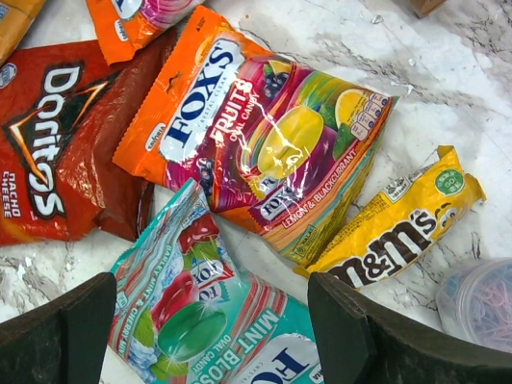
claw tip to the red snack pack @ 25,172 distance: 8.3 inches
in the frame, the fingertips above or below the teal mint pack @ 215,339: above
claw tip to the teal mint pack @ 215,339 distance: 4.0 inches
